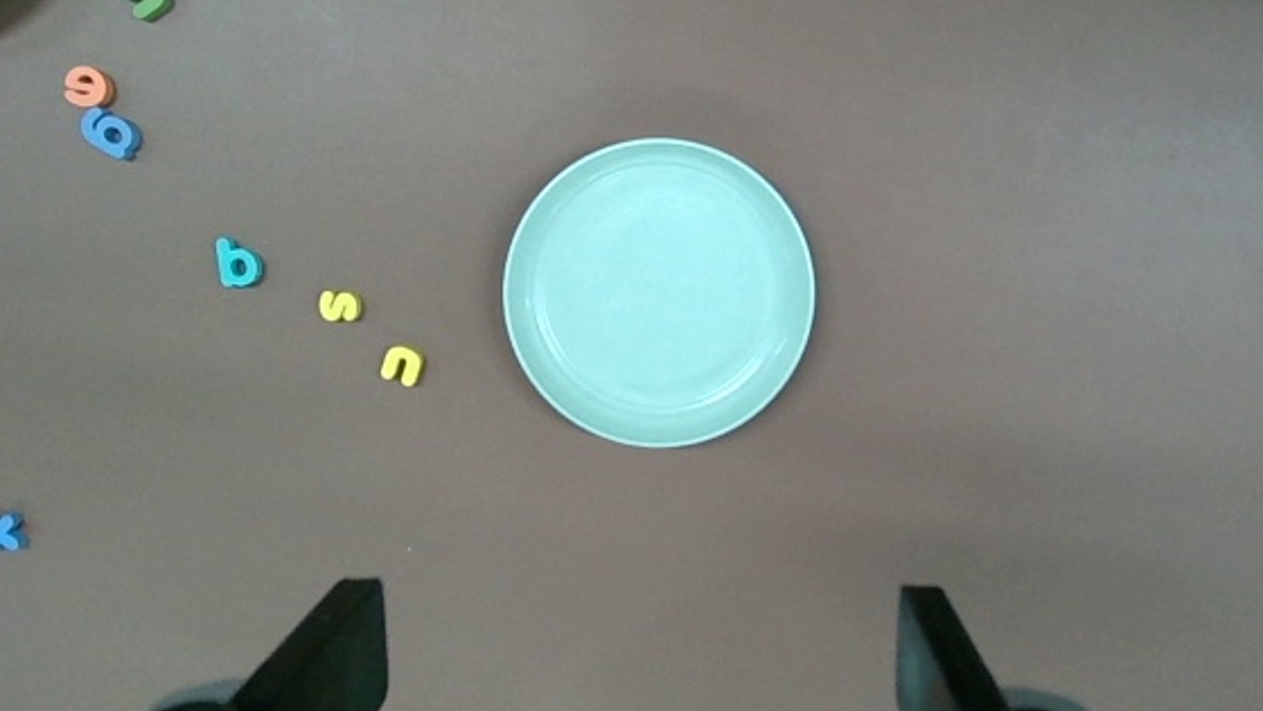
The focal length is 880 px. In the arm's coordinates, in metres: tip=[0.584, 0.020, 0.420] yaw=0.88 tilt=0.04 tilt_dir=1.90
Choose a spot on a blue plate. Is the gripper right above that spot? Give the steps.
Blue plate: at (659, 294)
Where the gripper would land: (673, 322)
Gap right in the image ≈ -0.009 m
Gap up in the image ≈ 0.019 m
Image right, in the arm's axes = (cos(yaw), sin(yaw)) = (cos(0.88), sin(0.88)) = (0.637, 0.771)
Image up, in the arm's axes = (-sin(yaw), cos(yaw)) = (-0.771, 0.637)
Move = gap right * image right + gap up * image up = -0.009 * (0.637, 0.771) + 0.019 * (-0.771, 0.637) = (-0.020, 0.005) m
Goal = tip + move = (0.584, 0.020) + (-0.020, 0.005) = (0.564, 0.025) m
Length of the move = sqrt((-0.020)^2 + 0.005^2) = 0.021 m
Lined up (within 0.02 m)? 0.021 >= 0.02, so no
